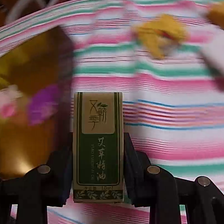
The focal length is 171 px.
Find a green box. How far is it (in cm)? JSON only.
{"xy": [97, 145], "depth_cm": 9.7}
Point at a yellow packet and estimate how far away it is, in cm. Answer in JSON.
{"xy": [162, 34], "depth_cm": 21.2}
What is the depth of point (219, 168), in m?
0.148
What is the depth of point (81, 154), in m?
0.096
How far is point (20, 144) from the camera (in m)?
0.282
